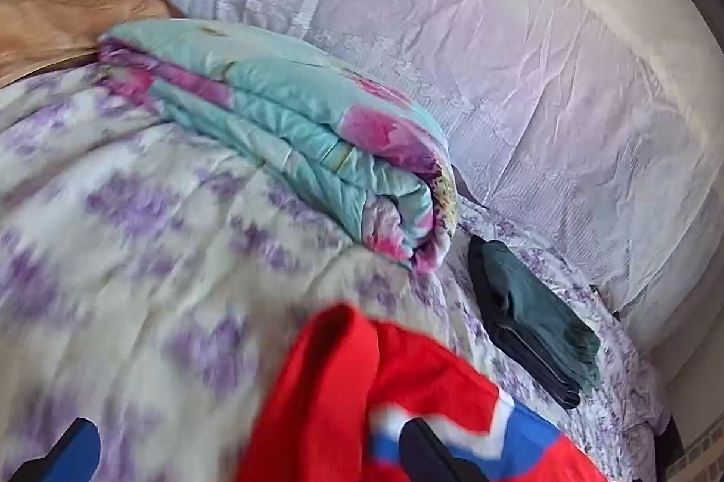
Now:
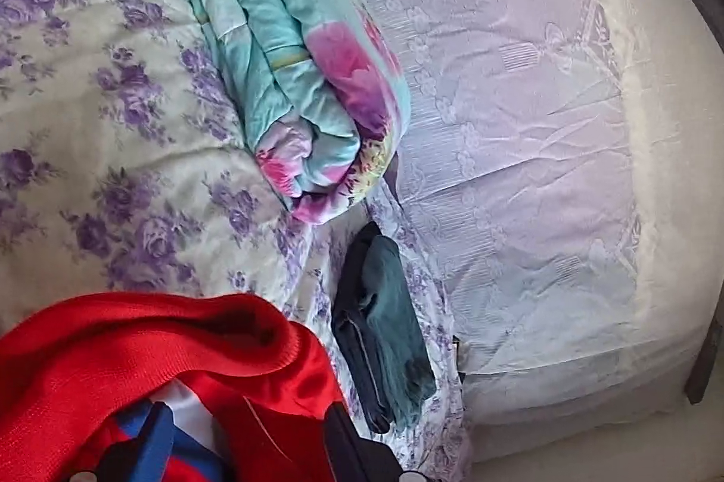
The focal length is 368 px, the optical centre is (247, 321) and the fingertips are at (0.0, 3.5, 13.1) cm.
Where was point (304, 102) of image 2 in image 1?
[372, 183]
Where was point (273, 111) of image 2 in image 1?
[357, 203]
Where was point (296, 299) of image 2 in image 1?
[454, 333]
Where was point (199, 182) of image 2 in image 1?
[344, 286]
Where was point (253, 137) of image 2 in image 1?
[355, 231]
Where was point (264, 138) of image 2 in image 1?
[364, 227]
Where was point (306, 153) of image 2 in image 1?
[398, 219]
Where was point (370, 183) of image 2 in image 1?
[454, 211]
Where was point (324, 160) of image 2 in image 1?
[413, 217]
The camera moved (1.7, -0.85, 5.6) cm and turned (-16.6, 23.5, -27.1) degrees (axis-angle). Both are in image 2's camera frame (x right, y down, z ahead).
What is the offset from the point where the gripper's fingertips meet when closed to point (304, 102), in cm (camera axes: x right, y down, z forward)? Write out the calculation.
Match in image 1: (372, 183)
Lens distortion: too large to triangulate
Depth by eye: about 24.3 cm
Right of the camera: about 4.3 cm
Down from the camera: about -16.8 cm
Offset = (right, down, depth) - fingertips = (4.3, -16.8, 24.3) - (0.0, 3.5, 13.1) = (4.3, -20.3, 11.2) cm
Would the fingertips close on that exact spot? no
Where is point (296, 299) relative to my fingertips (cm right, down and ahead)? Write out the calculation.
Match in image 1: (454, 333)
Lens distortion: too large to triangulate
Depth by eye: about 32.9 cm
Right of the camera = (x - centre x) * depth / focal length = (296 - 247) * 32.9 / 368 = 4.4 cm
Down from the camera = (y - centre y) * depth / focal length = (299 - 321) * 32.9 / 368 = -2.0 cm
Offset = (right, down, depth) - fingertips = (4.4, -2.0, 32.9) - (0.0, 3.5, 13.1) = (4.4, -5.5, 19.8) cm
Would the fingertips close on that exact spot? no
